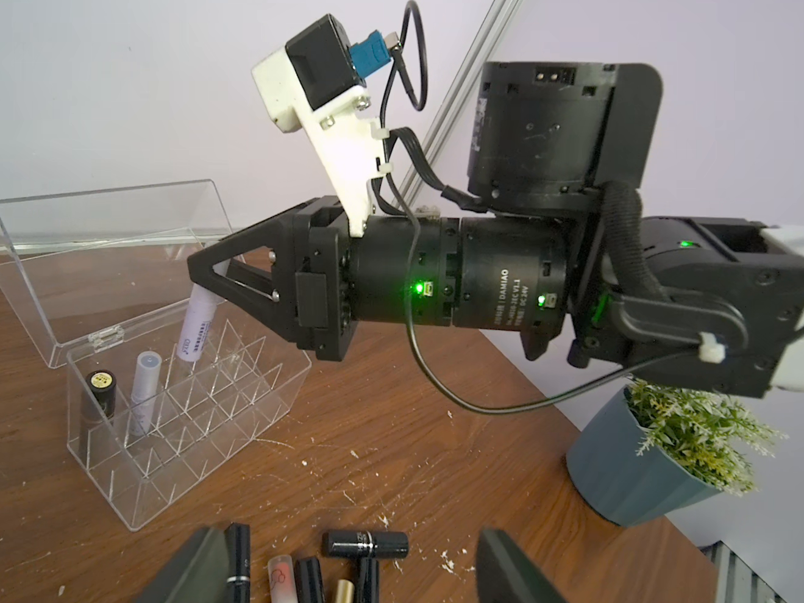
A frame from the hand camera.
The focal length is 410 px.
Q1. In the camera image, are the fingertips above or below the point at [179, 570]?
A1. Above

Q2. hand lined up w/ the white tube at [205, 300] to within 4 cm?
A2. No

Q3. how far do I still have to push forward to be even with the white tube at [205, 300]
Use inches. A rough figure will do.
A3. 7 in

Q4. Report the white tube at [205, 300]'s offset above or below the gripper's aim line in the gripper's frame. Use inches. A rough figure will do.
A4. 1 in down

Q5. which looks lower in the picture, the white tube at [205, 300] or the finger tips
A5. The finger tips

